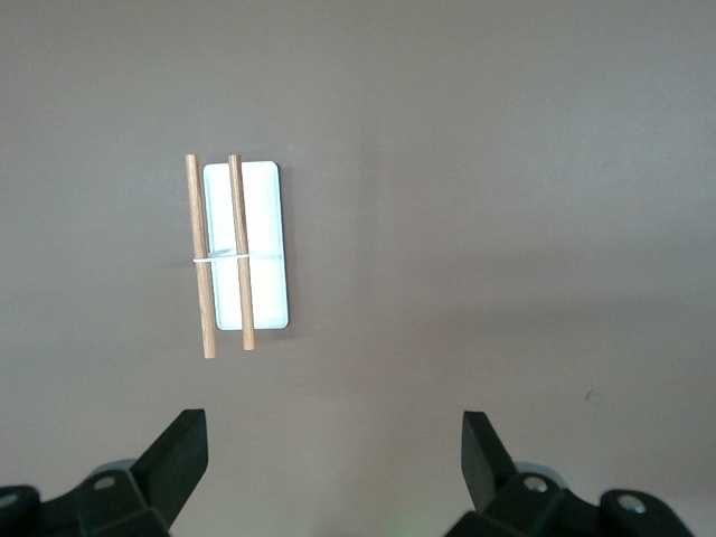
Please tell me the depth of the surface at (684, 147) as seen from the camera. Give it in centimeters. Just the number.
60.0
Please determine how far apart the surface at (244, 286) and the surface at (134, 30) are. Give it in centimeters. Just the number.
39.7
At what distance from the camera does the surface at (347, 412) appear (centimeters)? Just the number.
66.5
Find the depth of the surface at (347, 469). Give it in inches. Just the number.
26.7
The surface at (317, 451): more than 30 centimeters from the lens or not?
yes
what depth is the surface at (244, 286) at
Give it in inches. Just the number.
21.5
